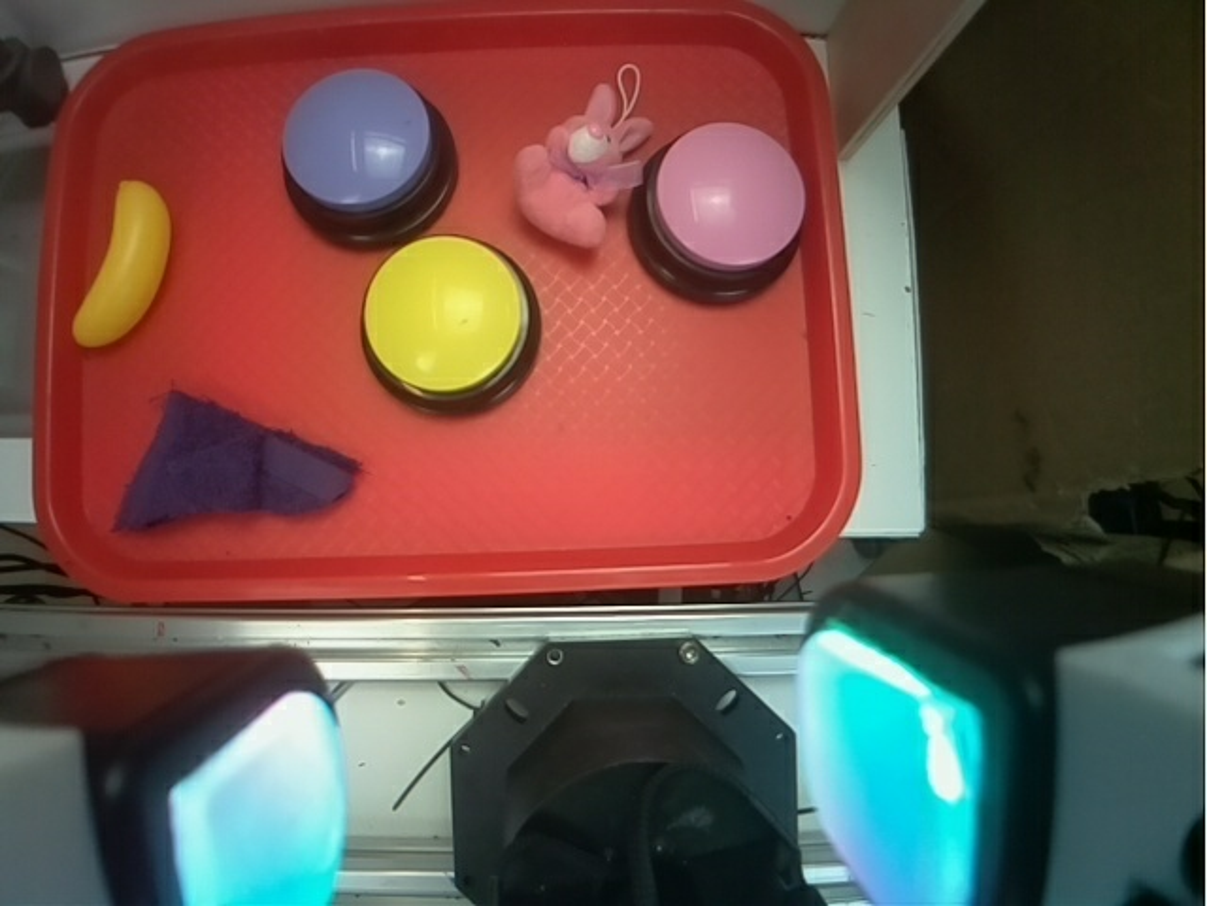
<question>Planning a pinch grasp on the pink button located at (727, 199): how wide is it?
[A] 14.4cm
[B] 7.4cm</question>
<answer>[B] 7.4cm</answer>
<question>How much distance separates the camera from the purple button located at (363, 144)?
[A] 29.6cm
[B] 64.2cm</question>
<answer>[A] 29.6cm</answer>
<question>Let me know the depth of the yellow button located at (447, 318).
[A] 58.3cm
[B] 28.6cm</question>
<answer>[B] 28.6cm</answer>
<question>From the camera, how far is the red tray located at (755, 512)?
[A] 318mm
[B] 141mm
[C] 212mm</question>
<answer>[A] 318mm</answer>
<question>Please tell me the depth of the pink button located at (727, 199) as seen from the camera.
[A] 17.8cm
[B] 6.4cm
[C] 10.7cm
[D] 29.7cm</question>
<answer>[D] 29.7cm</answer>
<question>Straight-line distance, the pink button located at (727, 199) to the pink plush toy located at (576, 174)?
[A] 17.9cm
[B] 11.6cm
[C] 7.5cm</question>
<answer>[C] 7.5cm</answer>
